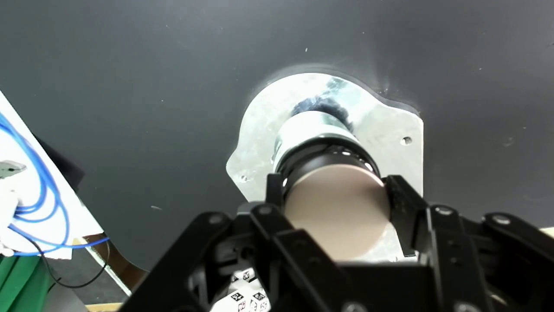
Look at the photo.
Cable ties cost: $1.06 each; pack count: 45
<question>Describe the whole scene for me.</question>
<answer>A black gripper reaches in from the bottom and is closed around a cylindrical object with a smooth, pale beige top. Beneath it, a shiny silver metal plate with an irregular outline rests on a dark grey surface. At the lower left there are blue and black cables, something white and a bit of green.</answer>
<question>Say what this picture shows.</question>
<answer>A black gripper holds a round-topped cylindrical object above a silver metal plate on a dark surface.</answer>
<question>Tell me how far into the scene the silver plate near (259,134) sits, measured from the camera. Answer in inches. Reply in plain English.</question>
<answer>The silver plate near (259,134) sits about 11.6 in away.</answer>
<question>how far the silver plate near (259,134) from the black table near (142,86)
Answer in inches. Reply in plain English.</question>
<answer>That's roughly 5.3 in.</answer>
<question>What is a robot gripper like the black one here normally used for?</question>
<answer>It is used to grasp, hold and move objects.</answer>
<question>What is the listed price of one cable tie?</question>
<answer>$1.06</answer>
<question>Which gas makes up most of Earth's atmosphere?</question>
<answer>Nitrogen</answer>
